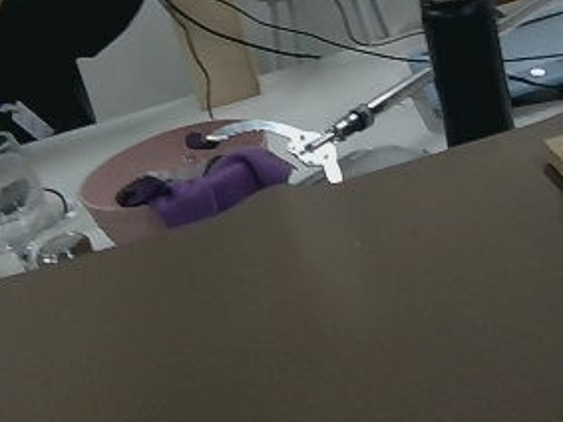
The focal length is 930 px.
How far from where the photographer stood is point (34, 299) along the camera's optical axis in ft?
2.141

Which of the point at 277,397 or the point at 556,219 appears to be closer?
the point at 277,397

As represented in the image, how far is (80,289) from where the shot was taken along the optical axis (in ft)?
2.117

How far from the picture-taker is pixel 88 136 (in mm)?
1120

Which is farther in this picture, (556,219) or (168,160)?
(168,160)

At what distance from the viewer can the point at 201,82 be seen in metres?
1.175

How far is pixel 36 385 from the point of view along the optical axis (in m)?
0.564

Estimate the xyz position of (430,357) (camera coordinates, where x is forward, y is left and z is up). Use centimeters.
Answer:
(47.8, -7.7, -7.5)

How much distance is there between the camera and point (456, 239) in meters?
0.559

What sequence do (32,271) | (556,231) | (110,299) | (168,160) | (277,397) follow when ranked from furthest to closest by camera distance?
(168,160), (32,271), (110,299), (556,231), (277,397)

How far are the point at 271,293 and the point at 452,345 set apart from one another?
0.134 metres

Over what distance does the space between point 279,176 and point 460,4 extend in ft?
0.715

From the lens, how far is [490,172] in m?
0.611

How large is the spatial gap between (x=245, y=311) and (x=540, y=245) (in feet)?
0.584

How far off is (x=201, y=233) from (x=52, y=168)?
472 mm

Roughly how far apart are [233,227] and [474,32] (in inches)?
10.76

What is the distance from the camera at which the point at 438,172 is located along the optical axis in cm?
63.1

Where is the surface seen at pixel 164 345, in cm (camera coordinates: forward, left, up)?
(55.8, 6.9, -7.9)

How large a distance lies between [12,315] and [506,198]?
340 millimetres

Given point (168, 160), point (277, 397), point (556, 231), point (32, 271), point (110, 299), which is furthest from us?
point (168, 160)

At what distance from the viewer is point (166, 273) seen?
2.072 ft

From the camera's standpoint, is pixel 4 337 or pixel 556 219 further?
pixel 4 337

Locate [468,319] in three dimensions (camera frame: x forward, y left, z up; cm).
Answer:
(49.3, -9.9, -5.7)
